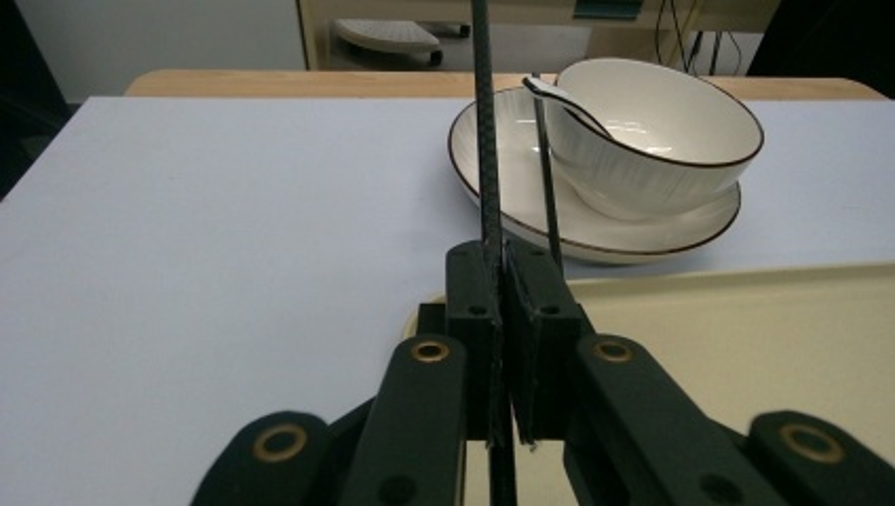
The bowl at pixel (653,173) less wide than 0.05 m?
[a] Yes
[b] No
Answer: [b]
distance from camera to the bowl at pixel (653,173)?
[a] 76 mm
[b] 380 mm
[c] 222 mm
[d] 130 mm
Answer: [c]
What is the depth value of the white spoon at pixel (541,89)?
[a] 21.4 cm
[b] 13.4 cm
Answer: [a]
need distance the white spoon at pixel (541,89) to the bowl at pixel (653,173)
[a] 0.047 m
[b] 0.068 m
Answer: [b]
